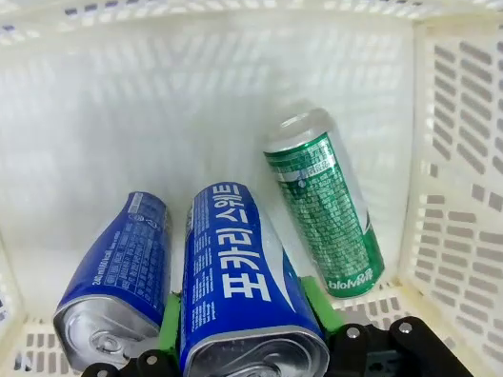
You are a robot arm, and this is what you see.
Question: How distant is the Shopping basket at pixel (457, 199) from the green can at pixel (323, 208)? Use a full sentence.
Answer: In the real scene, the green can at pixel (323, 208) and the Shopping basket at pixel (457, 199) are separated by 4.1 in, point to point.

